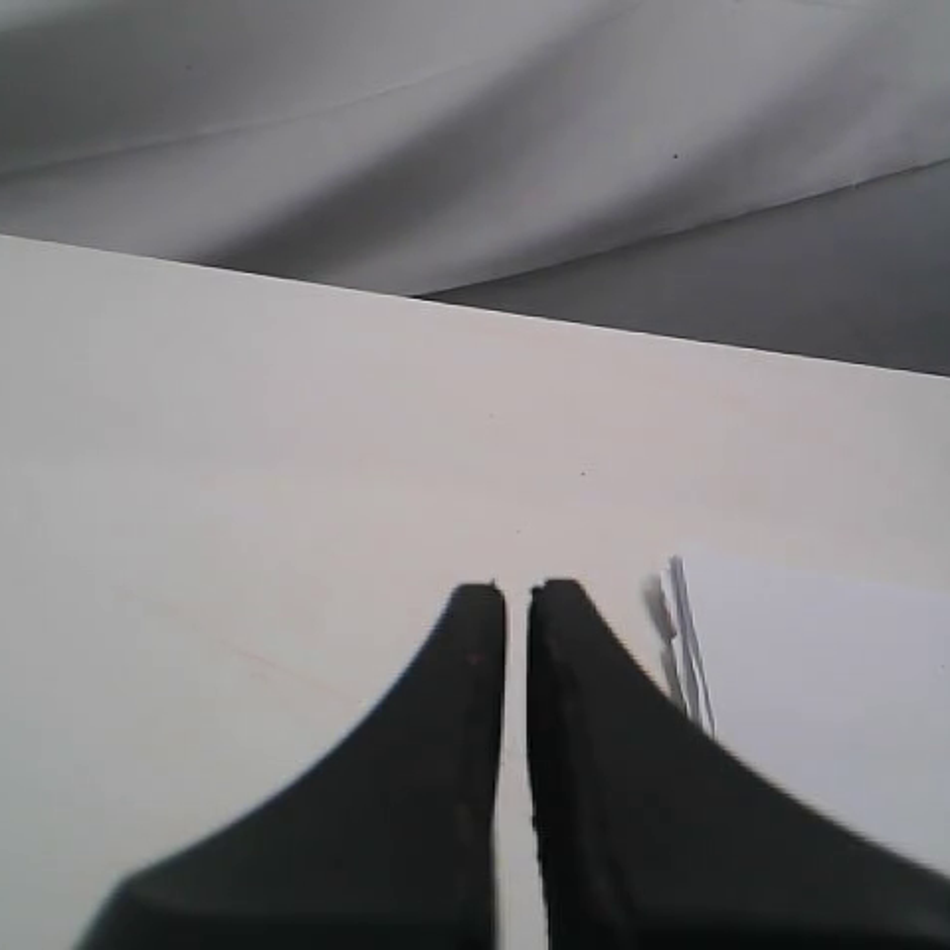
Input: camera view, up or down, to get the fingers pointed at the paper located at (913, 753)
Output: Down.
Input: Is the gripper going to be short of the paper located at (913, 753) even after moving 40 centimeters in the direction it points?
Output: Nope.
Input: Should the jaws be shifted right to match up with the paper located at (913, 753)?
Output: Yep.
